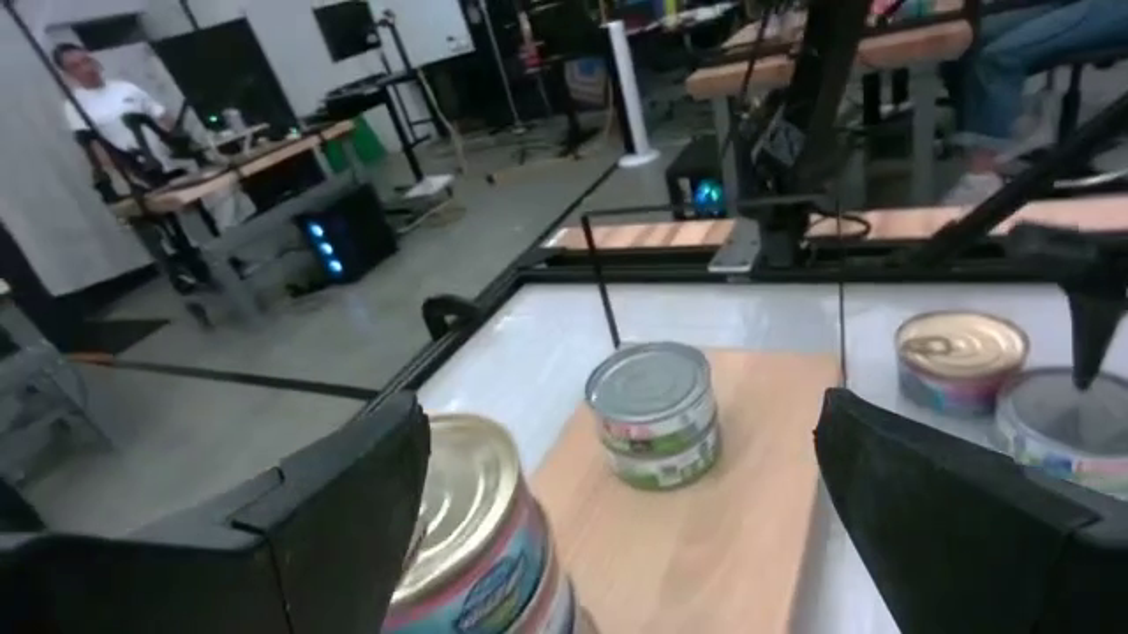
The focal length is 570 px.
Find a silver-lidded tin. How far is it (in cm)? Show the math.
Position in the image: (647, 390)
Endpoints: (592, 407), (713, 392)
Size in pixels = √((713 - 592)² + (407 - 392)²) = 122 px
True size ≈ 8.0 cm
Distance from the camera = focal length · true size / size in pixels = 570 · 8.0 / 122 = 37.4 cm
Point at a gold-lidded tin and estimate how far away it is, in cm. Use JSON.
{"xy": [961, 346], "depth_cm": 44.9}
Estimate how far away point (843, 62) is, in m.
0.489
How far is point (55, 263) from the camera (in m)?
3.969
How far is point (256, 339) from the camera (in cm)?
354.6
